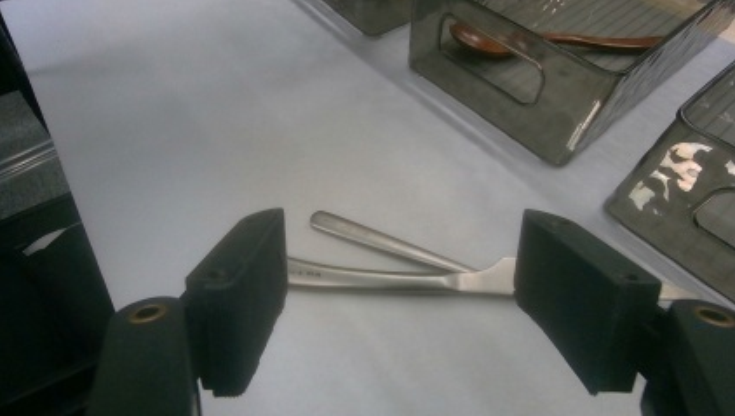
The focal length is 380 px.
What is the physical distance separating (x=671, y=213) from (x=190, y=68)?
14.00 inches

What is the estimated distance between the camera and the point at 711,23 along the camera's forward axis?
0.860ft

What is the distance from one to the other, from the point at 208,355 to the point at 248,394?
0.440 feet

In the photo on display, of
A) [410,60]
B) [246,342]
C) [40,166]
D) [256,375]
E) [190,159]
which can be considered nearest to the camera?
[246,342]

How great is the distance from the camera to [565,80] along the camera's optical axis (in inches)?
8.19

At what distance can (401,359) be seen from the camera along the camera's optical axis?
19.0 centimetres

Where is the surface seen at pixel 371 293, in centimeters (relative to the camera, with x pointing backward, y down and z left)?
(-20.9, 4.7, -0.2)

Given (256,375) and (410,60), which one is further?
(410,60)

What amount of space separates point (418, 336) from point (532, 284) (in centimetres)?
11.3

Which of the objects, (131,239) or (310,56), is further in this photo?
(310,56)

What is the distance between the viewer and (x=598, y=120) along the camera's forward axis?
0.737ft

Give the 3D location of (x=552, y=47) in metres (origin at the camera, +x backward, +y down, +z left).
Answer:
(-0.202, -0.086, -0.100)

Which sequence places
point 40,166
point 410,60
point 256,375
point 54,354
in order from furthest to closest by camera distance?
point 40,166 > point 410,60 > point 54,354 > point 256,375

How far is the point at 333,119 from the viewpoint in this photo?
28.4 cm

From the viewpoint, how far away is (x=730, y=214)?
8.94 inches

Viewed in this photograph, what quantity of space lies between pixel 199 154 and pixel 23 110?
1386 millimetres

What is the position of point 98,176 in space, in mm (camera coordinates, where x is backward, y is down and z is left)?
(-259, -22, 185)

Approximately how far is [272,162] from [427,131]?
11.3 cm

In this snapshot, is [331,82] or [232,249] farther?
[331,82]

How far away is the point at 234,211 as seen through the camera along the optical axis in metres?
0.240

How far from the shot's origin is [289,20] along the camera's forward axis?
0.358 metres

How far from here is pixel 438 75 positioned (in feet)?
0.952

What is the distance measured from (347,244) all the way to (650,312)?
0.170 m
